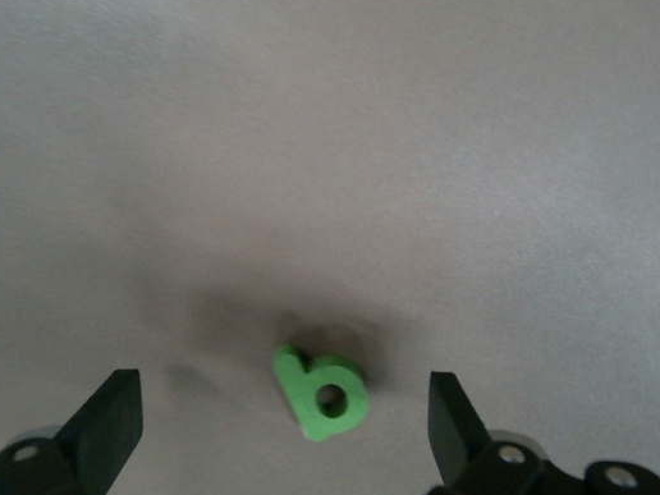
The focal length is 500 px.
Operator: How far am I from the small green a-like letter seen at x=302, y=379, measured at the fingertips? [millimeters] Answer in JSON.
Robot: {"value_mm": 14}
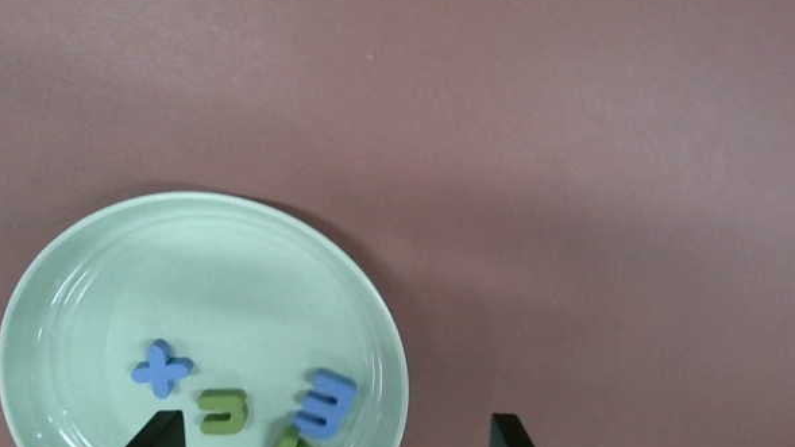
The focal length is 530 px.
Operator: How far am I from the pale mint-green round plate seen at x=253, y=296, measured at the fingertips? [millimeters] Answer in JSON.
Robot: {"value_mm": 120}
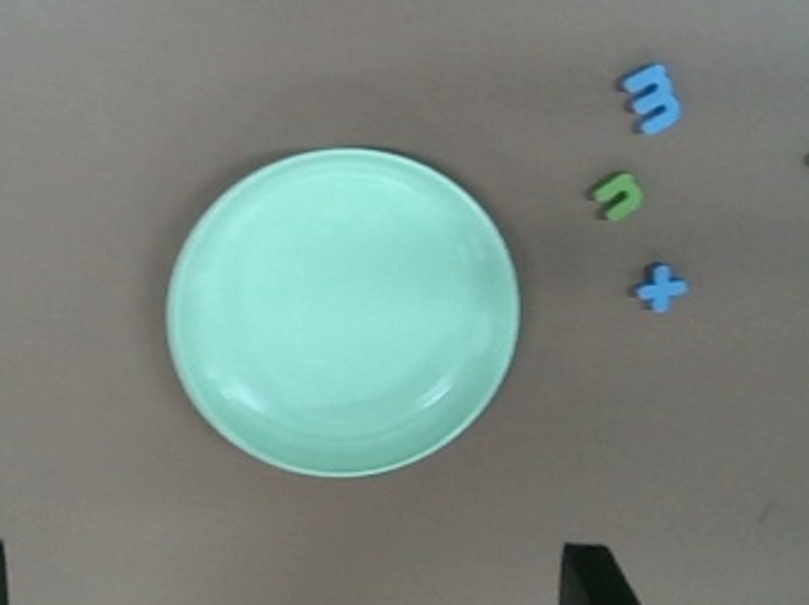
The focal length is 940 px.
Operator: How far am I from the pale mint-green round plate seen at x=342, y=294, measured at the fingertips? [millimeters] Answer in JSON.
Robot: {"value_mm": 398}
